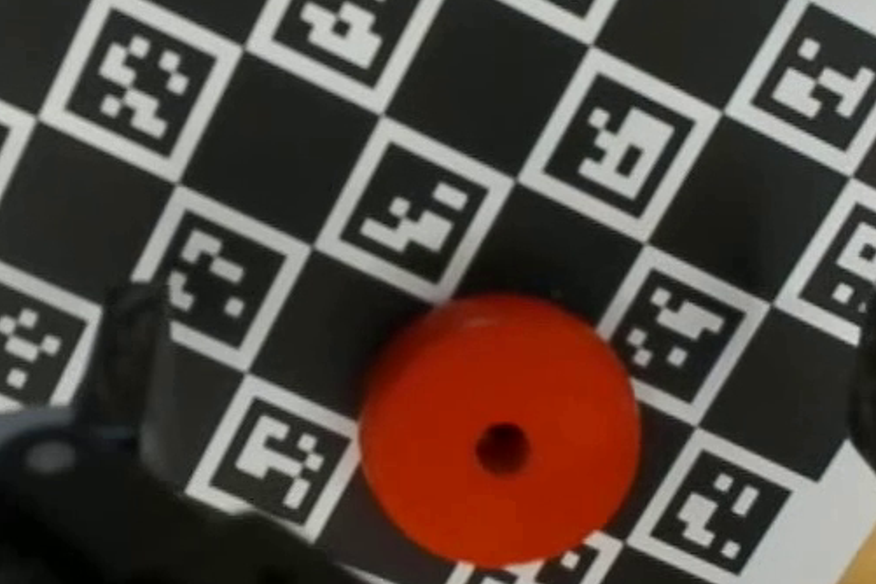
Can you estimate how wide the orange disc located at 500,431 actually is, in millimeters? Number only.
37
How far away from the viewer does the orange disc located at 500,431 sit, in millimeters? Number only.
173
